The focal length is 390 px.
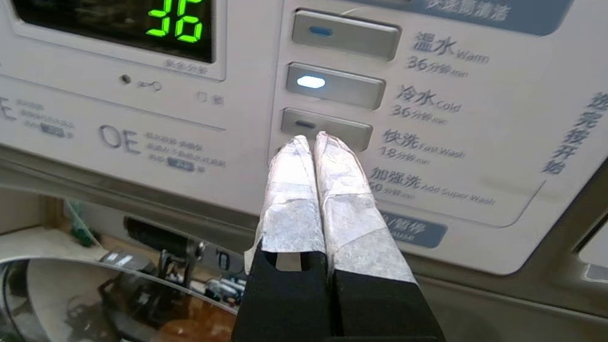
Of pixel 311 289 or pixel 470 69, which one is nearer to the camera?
pixel 311 289

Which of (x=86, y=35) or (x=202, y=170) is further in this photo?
(x=202, y=170)

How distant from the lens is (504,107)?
11.4 cm

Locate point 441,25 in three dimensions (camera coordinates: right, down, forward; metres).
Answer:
(0.034, -0.036, 0.102)

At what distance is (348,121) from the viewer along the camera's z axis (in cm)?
12.5

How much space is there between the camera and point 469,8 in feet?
0.323

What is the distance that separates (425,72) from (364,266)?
0.189 feet

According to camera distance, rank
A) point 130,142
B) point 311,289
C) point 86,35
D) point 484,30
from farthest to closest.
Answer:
point 130,142
point 86,35
point 484,30
point 311,289

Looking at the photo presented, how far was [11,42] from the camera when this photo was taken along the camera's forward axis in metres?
0.132

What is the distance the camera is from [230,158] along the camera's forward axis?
0.474ft

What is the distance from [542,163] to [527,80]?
0.029 meters

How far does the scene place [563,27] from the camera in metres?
0.098

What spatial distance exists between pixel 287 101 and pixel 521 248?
0.097 meters

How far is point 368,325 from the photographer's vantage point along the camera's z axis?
70 mm

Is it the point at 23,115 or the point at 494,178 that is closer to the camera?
the point at 494,178

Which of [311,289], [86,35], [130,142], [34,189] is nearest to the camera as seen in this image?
[311,289]

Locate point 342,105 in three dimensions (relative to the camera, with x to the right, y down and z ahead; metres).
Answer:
(0.011, -0.020, 0.122)

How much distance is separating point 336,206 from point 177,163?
7.8cm

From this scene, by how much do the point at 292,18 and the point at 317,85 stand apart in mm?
20

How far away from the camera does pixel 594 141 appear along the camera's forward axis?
0.381 feet

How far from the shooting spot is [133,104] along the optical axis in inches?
5.43

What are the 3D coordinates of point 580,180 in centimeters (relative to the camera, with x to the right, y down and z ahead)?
(8.1, 0.3, 12.5)
